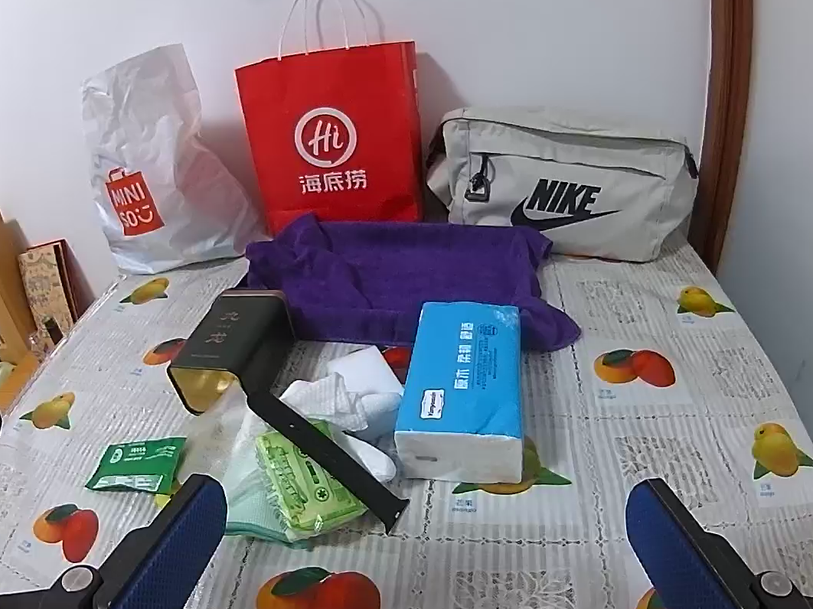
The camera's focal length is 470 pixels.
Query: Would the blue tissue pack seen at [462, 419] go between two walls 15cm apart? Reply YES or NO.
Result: YES.
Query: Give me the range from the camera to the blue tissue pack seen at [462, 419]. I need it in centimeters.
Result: Its depth is about 31.8cm.
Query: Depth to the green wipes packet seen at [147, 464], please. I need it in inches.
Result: Roughly 13.0in from the viewpoint.
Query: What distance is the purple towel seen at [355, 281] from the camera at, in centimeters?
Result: 55.4cm from the camera.
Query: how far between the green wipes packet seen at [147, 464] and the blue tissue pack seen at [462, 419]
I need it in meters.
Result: I get 0.259m.
